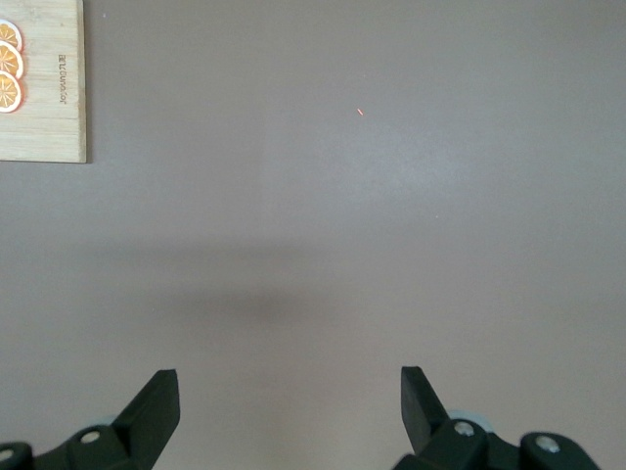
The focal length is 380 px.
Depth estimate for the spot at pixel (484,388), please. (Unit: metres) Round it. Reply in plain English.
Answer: Approximately 0.59 metres.
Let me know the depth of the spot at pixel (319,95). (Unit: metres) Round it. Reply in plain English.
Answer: That's 0.55 metres.
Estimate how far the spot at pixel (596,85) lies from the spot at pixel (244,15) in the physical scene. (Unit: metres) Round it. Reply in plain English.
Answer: My estimate is 0.52 metres.
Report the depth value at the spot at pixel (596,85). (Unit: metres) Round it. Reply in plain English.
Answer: Looks like 0.54 metres.
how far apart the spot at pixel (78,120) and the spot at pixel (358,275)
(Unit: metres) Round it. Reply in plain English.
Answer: Roughly 0.48 metres.
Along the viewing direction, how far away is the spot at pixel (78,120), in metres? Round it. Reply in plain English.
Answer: 0.56 metres, roughly.
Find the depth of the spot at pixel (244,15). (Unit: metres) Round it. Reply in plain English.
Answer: 0.55 metres or so.
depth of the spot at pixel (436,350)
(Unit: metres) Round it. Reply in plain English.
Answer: Around 0.59 metres.
